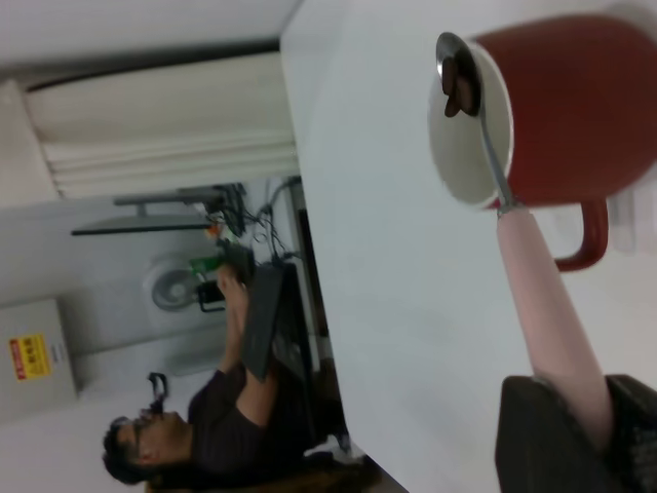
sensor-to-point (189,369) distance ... 3.0 m
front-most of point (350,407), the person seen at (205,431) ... point (350,407)
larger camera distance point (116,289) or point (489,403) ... point (116,289)
